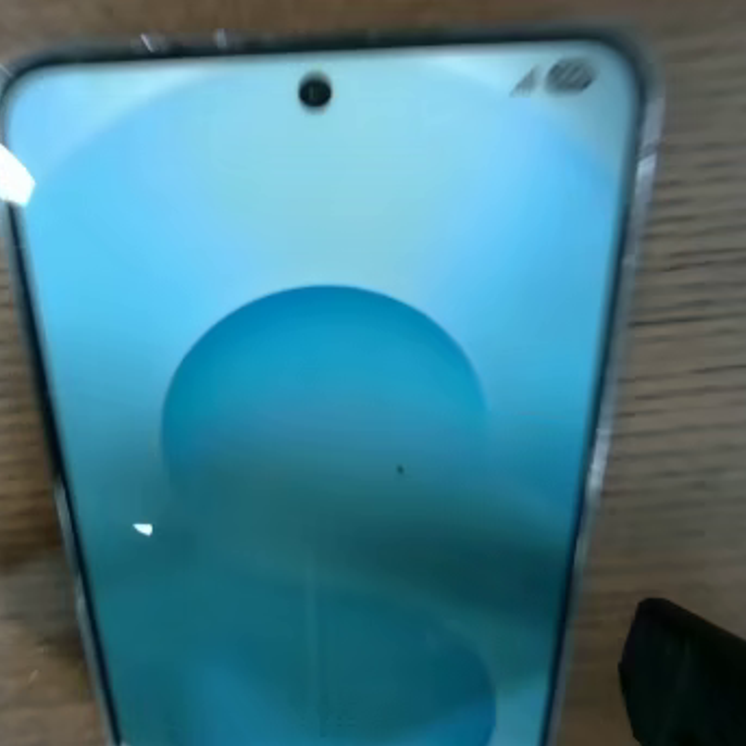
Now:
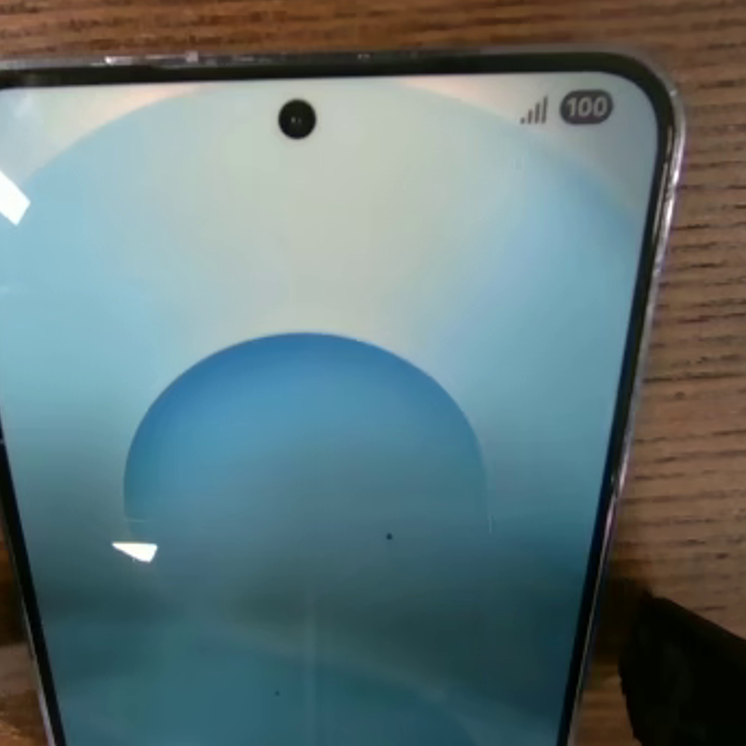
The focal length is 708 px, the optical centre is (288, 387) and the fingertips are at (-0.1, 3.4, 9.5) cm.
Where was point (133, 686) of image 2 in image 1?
[170, 612]
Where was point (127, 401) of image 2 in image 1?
[164, 352]
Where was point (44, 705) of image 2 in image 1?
[89, 643]
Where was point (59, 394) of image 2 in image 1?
[104, 348]
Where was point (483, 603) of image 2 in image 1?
[486, 532]
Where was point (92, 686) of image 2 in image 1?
[131, 614]
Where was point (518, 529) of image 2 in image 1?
[516, 463]
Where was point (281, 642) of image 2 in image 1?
[298, 569]
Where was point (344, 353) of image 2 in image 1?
[359, 303]
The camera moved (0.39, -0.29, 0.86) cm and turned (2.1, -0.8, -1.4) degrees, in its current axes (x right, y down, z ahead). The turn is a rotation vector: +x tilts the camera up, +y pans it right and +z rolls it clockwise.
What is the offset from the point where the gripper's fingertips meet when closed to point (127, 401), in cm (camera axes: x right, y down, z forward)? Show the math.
In image 1: (164, 352)
Lens distortion: small
With the camera's turn undone = (164, 352) rotated by (-2.1, 0.8, 1.4) degrees = (175, 375)
Disparity in x = 175 - 127 = 48 px
Pixels from centre = 175 - 288 = -113 px
Depth = (focal length × move right - pixels from centre × move ahead) / disparity = (708 × 0.39 - (-113) × 0.86) / 48 = (276.12 - (-97.18)) / 48 = 373.3 / 48 = 7.8 cm
Right of the camera = (x - centre x) × depth / focal length = (127 - 288) × 7.8 / 708 = -1.8 cm
Down from the camera = (y - centre y) × depth / focal length = (401 - 387) × 7.8 / 708 = 0.2 cm
From the fingertips = (right, down, depth) - fingertips = (-1.8, 0.2, 7.8) - (-0.1, 3.4, 9.5) = (-1.7, -3.2, -1.7) cm
Between the fingers? no
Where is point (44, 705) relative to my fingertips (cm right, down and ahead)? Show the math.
In image 1: (89, 643)
Lens distortion: small
With the camera's turn undone = (89, 643) rotated by (-2.1, 0.8, 1.4) degrees = (90, 667)
Disparity in x = 90 - 44 = 46 px
Pixels from centre = 90 - 288 = -198 px
Depth = (focal length × move right - pixels from centre × move ahead) / disparity = (708 × 0.39 - (-198) × 0.86) / 46 = (276.12 - (-170.28)) / 46 = 446.4 / 46 = 9.7 cm
Right of the camera = (x - centre x) × depth / focal length = (44 - 288) × 9.7 / 708 = -3.3 cm
Down from the camera = (y - centre y) × depth / focal length = (705 - 387) × 9.7 / 708 = 4.4 cm
From the fingertips = (right, down, depth) - fingertips = (-3.3, 4.4, 9.7) - (-0.1, 3.4, 9.5) = (-3.2, 1.0, 0.2) cm
Between the fingers? maybe
